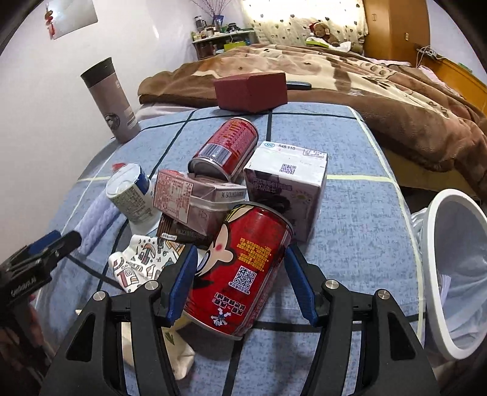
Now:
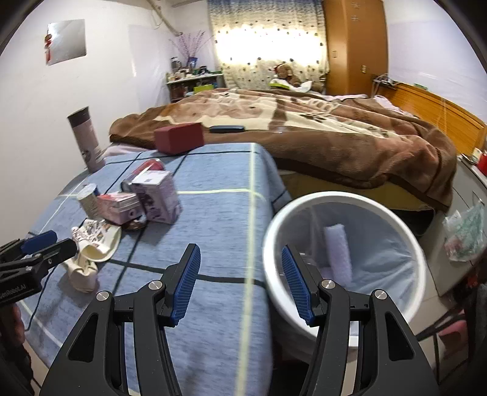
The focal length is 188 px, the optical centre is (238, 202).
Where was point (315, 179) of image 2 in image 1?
[395, 155]
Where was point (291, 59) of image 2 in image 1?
[327, 18]
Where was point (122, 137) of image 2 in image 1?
[157, 96]
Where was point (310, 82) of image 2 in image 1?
[349, 43]
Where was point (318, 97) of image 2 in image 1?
[365, 59]
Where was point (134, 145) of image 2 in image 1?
[175, 104]
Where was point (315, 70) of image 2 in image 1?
[353, 31]
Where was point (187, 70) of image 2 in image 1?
[214, 28]
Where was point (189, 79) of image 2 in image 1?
[218, 36]
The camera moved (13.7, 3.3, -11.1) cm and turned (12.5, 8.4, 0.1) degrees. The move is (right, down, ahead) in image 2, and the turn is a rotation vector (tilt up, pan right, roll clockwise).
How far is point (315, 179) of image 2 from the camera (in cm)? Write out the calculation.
Same point in image 1: (395, 155)
Lens distortion: too large to triangulate
Estimated depth: about 60.0 cm
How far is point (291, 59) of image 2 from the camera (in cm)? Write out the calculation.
Same point in image 1: (327, 18)
Lens distortion: too large to triangulate
Estimated depth: about 193.9 cm
